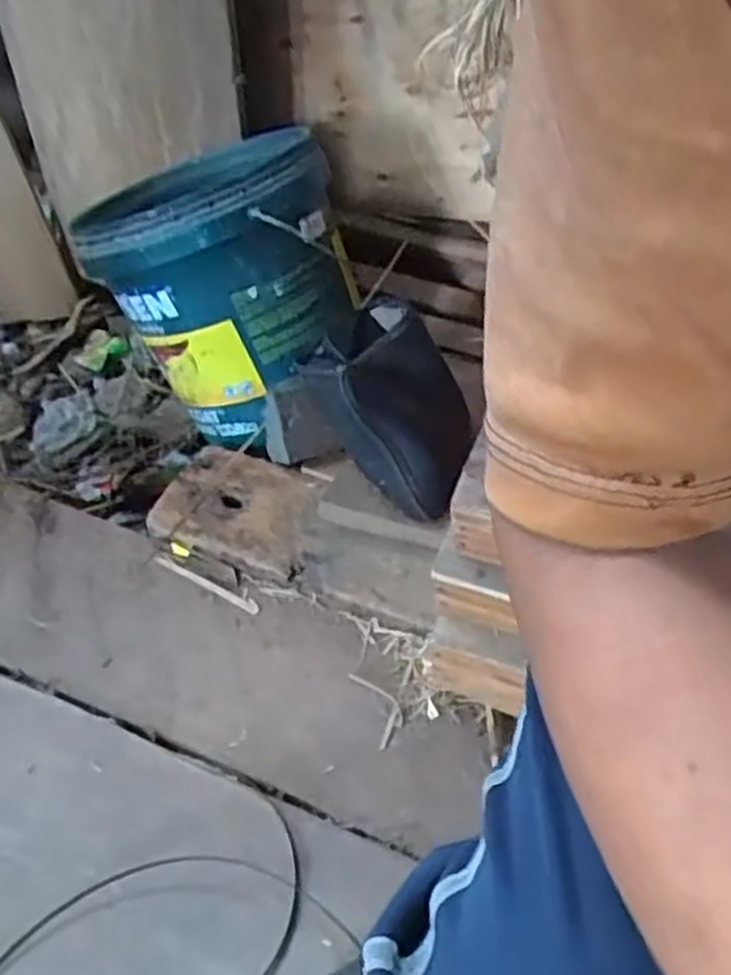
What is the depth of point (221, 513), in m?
0.93
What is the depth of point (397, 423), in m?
0.81
